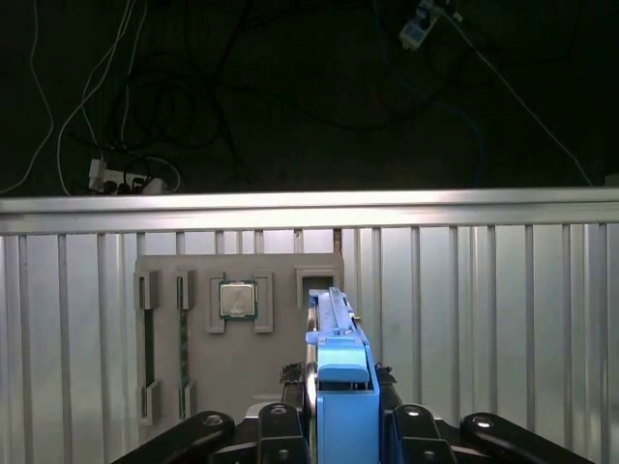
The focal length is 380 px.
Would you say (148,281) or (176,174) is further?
(176,174)

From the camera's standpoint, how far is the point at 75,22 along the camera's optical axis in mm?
1194

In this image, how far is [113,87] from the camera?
1.19 metres

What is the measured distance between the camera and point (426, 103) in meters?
1.20

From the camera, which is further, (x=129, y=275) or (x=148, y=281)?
(x=129, y=275)

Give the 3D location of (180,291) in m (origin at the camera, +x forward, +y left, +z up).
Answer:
(0.349, 0.118, -0.050)

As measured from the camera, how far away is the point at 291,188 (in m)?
1.20

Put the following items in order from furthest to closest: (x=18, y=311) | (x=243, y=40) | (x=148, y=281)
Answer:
(x=243, y=40) > (x=18, y=311) > (x=148, y=281)

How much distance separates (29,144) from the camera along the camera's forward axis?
1.20 meters

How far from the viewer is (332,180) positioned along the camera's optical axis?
1.20 metres

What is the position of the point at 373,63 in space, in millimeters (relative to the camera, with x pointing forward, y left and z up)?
(1193, -202, 543)

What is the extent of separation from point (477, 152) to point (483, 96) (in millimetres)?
179

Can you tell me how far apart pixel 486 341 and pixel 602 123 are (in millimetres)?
1222

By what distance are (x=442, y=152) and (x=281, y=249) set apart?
0.98 meters

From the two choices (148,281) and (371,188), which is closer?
(148,281)

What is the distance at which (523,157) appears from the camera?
3.998ft

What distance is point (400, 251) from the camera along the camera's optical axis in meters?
0.39

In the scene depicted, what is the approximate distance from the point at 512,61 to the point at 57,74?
4.736 ft

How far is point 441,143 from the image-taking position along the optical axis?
1210 mm

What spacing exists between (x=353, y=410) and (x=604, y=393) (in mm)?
415

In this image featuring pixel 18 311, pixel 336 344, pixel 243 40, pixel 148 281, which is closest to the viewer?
pixel 336 344

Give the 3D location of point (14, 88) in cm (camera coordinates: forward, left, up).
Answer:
(119.9, 93.2, 47.0)

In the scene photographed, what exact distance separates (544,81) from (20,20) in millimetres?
1673
